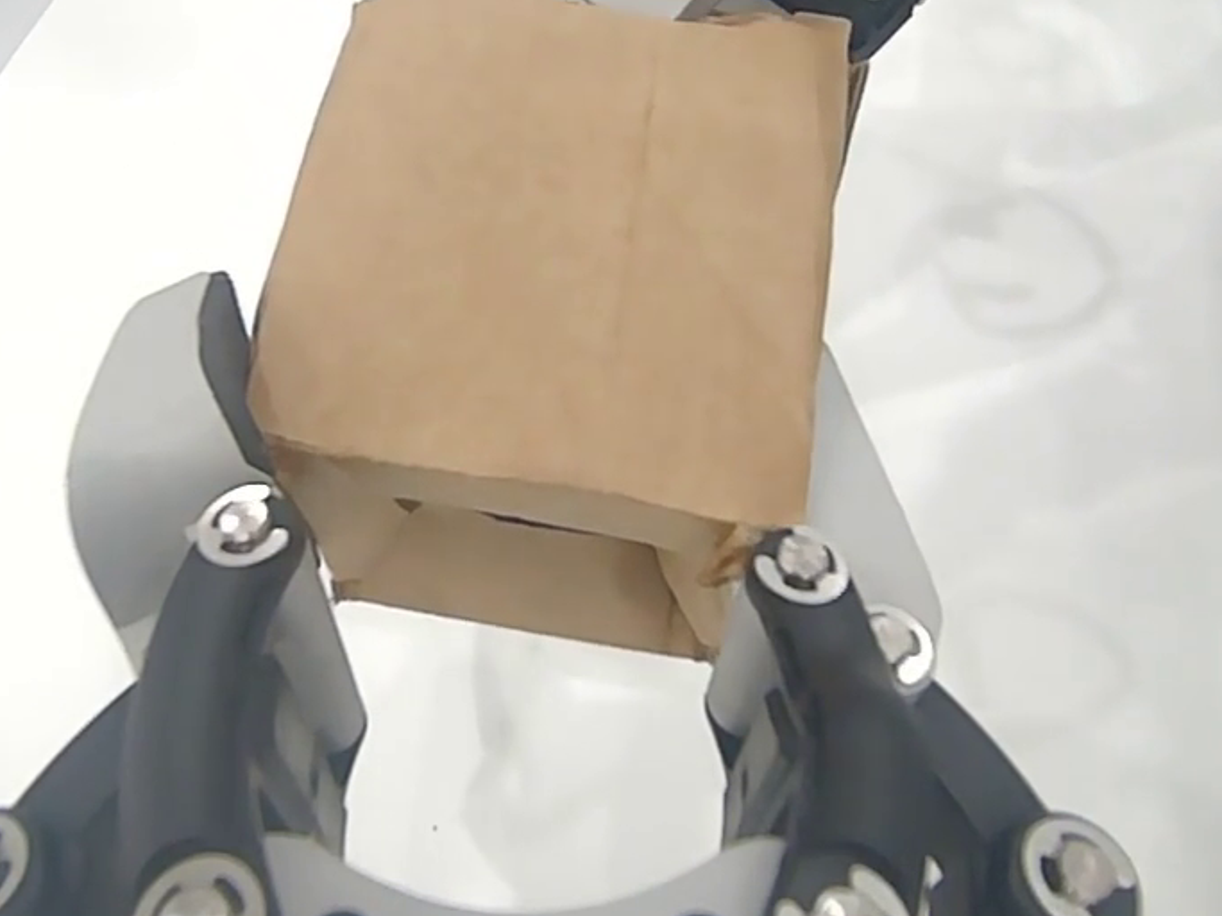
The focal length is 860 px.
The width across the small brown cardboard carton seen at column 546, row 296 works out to 2.8 in.
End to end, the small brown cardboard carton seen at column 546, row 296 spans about 3.9 in.
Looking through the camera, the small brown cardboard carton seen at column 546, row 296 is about 4.3 in away.
